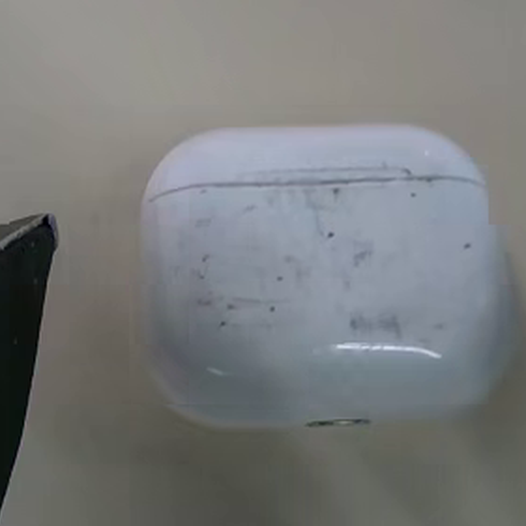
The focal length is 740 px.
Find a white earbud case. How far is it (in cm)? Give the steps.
Position in the image: (321, 274)
Edges: (144, 282), (507, 268)
Apparent span = sqrt((507 - 144)^2 + (282 - 268)^2) = 363 px
Actual span ≈ 4.9 cm
Distance = focal length * actual span / apparent span = 740 * 4.9 / 363 = 10.0 cm
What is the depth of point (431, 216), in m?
0.10
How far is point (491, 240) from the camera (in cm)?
10.0
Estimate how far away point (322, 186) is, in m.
0.10
